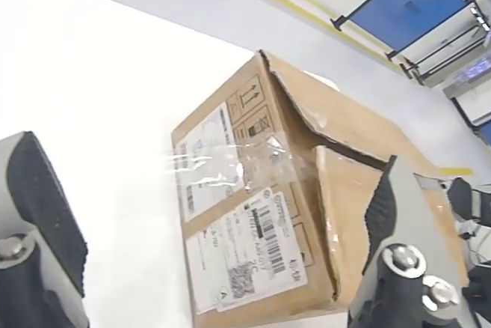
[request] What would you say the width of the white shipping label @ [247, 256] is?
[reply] About 7.9 cm.
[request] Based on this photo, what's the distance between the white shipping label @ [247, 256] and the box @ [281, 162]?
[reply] About 8.5 cm.
